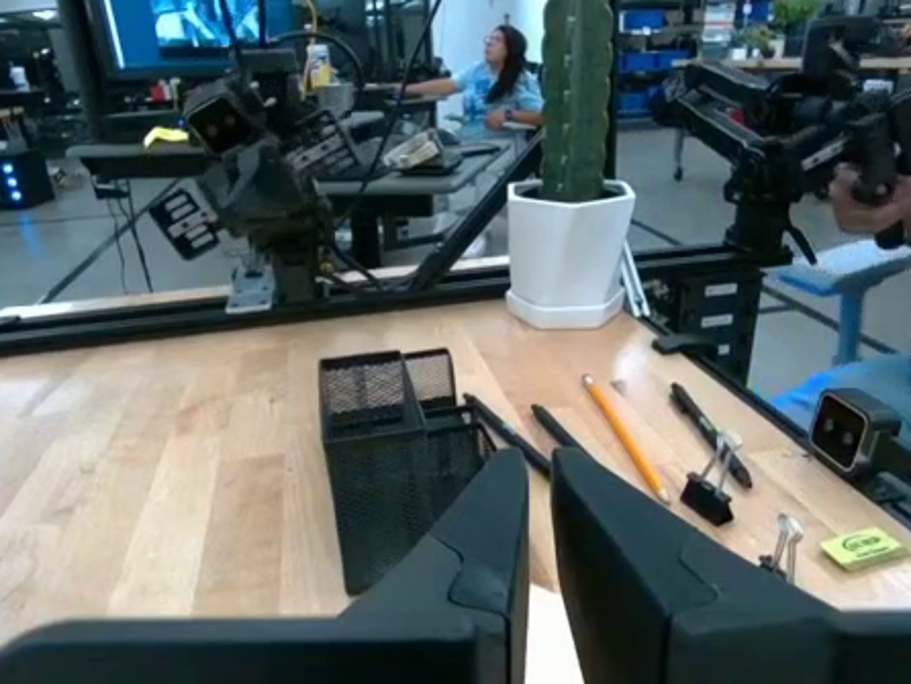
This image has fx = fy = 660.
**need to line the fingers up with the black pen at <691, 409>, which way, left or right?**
Right

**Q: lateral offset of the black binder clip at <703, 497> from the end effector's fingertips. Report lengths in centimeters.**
Right by 13.4 cm

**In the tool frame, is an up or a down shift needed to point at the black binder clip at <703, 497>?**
Down

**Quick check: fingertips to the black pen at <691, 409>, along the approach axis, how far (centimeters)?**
Roughly 38.1 cm

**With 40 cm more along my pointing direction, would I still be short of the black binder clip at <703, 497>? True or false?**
False

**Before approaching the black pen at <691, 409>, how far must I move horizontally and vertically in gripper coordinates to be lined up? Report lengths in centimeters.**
Right by 16.3 cm and down by 16.5 cm

